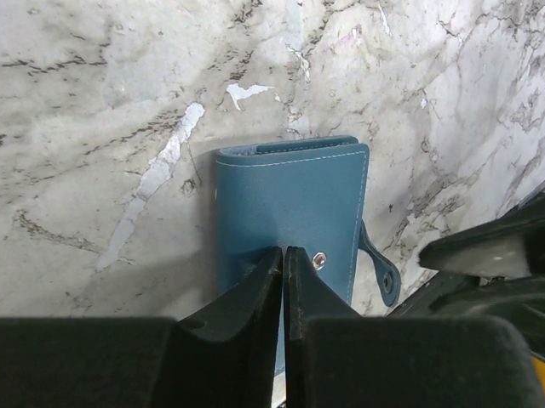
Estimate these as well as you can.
Need depth of pixel (x=76, y=134) from the camera. In cm, please.
Answer:
around 10.7 cm
Of pixel (x=353, y=42) and pixel (x=65, y=83), which lies nearer to the camera?
Answer:
pixel (x=65, y=83)
pixel (x=495, y=39) further than 50 cm from cam
Yes or no?
Answer:
no
Looking at this photo, what's the depth of pixel (x=95, y=122)? In cm, please.
Answer:
around 10.9 cm
